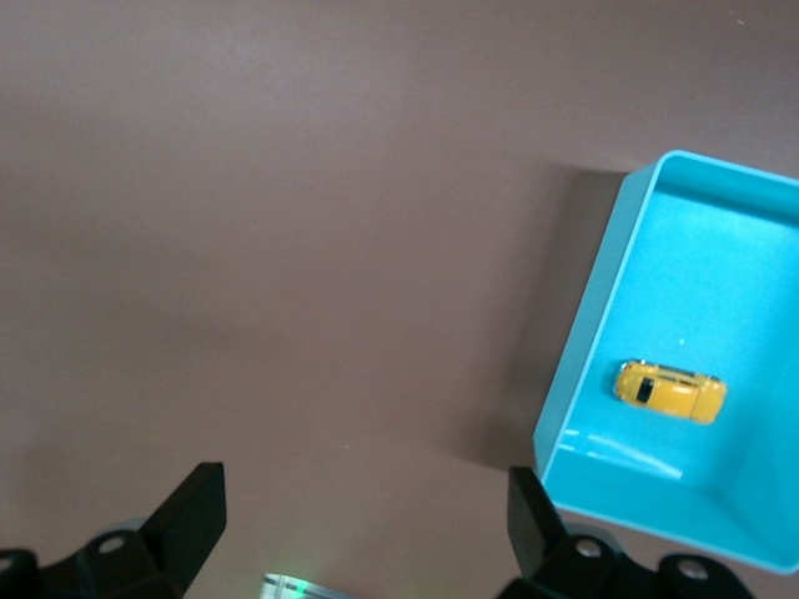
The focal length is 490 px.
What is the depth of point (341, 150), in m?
0.494
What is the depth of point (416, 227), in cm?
50.1
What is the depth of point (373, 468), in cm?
55.9
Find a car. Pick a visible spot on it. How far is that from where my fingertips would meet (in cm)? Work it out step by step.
Where the fingertips would meet: pixel (370, 477), depth ≈ 16.4 cm
Car: pixel (669, 392), depth ≈ 47.5 cm
Ahead = object depth - fingertip depth = 47.5 - 16.4 = 31.1 cm
Right of the fingertips ≈ 27.6 cm
Down from the fingertips ≈ 3.1 cm
Total distance = sqrt(ahead^2 + right^2 + down^2) = sqrt(31.1^2 + 27.6^2 + 3.1^2) = 41.7 cm
